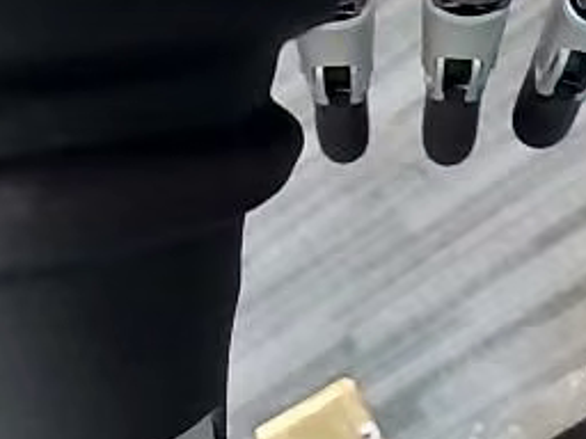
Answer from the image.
Tell me whether the spot at (550, 261) is closer to the camera than the spot at (333, 206).
A: No B: Yes
Answer: B
Along the viewing direction, how far away is the spot at (268, 293)?
A: 1354 millimetres B: 696 millimetres
Answer: B
Not the pixel distance, the real one: how far is the spot at (349, 90) from the spot at (575, 385)?
A: 278 millimetres B: 472 millimetres C: 164 millimetres
Answer: B
Which is closest to the camera between the spot at (575, 385) and the spot at (349, 90)?
A: the spot at (349, 90) B: the spot at (575, 385)
Answer: A
Camera distance of the spot at (81, 364)?
A: 128 millimetres B: 28 millimetres C: 13 millimetres D: 60 millimetres
Answer: D
